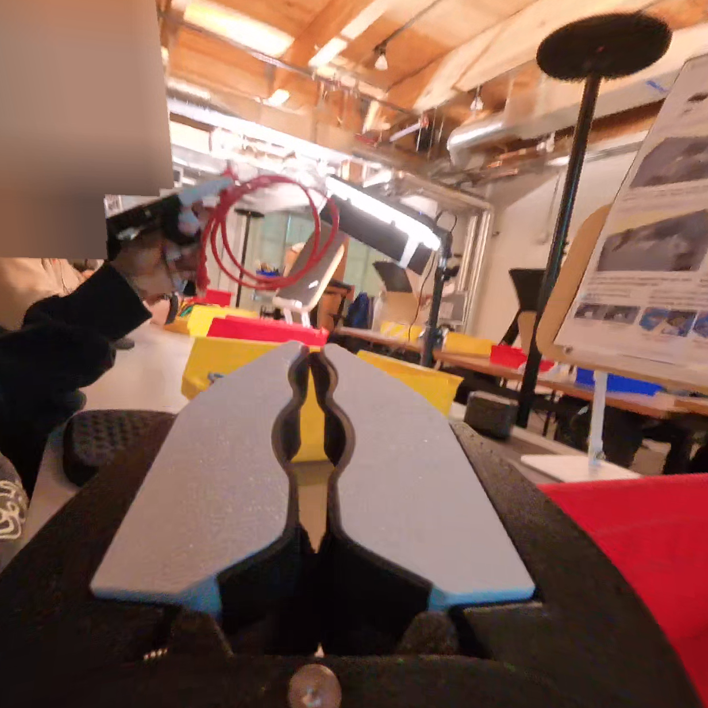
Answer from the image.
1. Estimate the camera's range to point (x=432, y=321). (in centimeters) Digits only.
112.7
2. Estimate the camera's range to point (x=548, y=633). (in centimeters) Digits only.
6.0
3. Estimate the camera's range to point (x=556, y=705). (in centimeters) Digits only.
5.0
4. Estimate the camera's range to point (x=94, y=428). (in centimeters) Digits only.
42.4
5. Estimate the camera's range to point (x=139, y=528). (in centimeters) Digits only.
6.8
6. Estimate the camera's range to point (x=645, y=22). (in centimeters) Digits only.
159.3
